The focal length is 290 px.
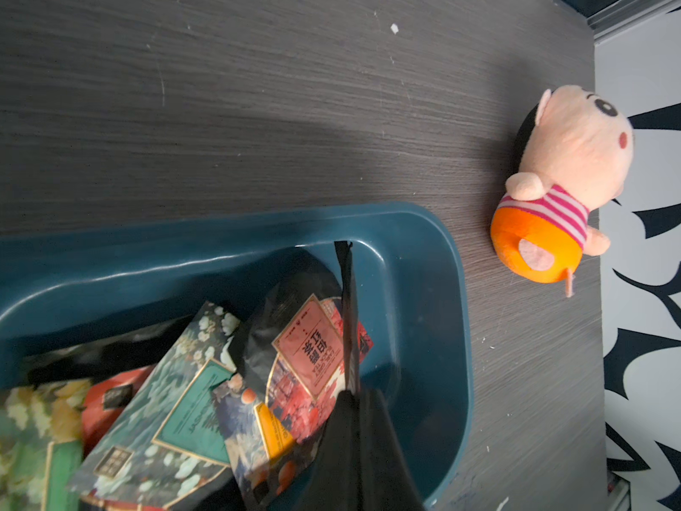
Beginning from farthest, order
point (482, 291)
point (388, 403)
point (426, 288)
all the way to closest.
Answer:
point (482, 291) → point (388, 403) → point (426, 288)

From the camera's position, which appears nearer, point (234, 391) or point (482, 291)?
point (234, 391)

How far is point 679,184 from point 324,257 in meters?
0.558

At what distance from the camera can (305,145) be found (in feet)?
0.625

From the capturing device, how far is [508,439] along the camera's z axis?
31.6 centimetres

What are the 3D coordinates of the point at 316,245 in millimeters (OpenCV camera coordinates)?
(-15, -7, 192)

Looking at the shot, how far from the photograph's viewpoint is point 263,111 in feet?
0.579

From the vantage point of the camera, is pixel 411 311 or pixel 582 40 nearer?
pixel 411 311

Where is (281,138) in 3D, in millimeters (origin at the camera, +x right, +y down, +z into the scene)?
(-37, -70, 182)

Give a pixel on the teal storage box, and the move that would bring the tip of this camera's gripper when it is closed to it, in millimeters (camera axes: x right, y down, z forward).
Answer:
[415,300], offset (51, -18, 111)

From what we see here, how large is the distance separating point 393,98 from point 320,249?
13.2cm

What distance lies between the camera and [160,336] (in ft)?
0.453

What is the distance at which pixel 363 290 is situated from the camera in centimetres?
21.0

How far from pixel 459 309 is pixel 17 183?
0.748ft

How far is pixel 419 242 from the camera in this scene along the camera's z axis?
181 mm

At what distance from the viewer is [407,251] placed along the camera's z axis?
195mm

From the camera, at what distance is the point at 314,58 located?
19.2cm

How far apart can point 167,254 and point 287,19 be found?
155 mm
